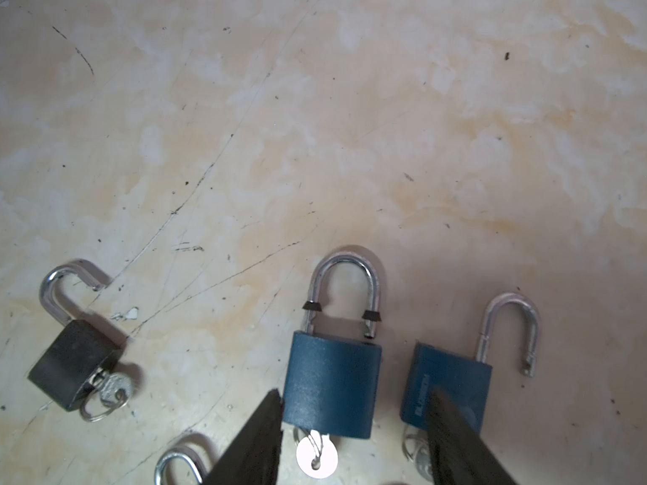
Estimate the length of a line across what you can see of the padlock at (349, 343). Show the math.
Real size ≈ 4.2 cm
Opposite edges: (293, 336), (381, 348)
Size in pixels = √((381 - 293)² + (348 - 336)²) = 89 px
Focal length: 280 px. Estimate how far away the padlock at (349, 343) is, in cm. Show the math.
Depth = focal length · real size / size in pixels = 280 · 4.2 / 89 = 13.2 cm
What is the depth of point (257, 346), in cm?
15.1
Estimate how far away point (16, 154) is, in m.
0.173
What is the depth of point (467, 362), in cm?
13.4
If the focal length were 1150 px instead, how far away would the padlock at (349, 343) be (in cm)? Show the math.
Depth = focal length · real size / size in pixels = 1150 · 4.2 / 89 = 54.3 cm
